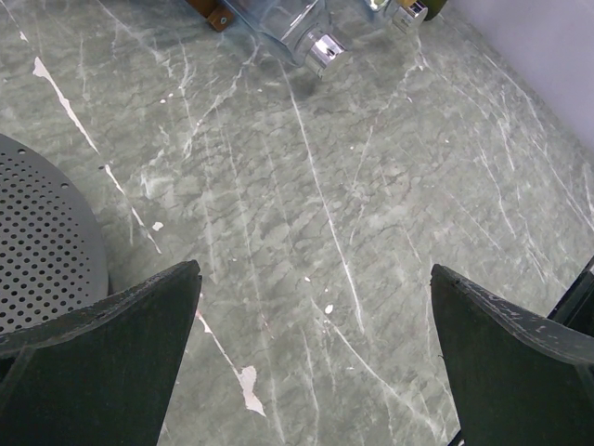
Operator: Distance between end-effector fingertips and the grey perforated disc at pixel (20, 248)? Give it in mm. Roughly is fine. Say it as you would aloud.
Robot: one hundred fifty-one millimetres
